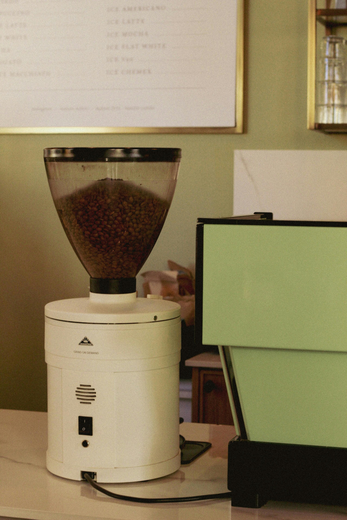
Query: Please, the length of the coffee grinder? Tell me briefly.
Result: Approximately 1.6 feet.
Query: Hey, how wide's the coffee grinder? Answer in a sentence.
Result: I'd estimate 0.6 feet.
Query: What distance separates the coffee grinder from the camera? Tell me briefly.
Result: 4.5 feet.
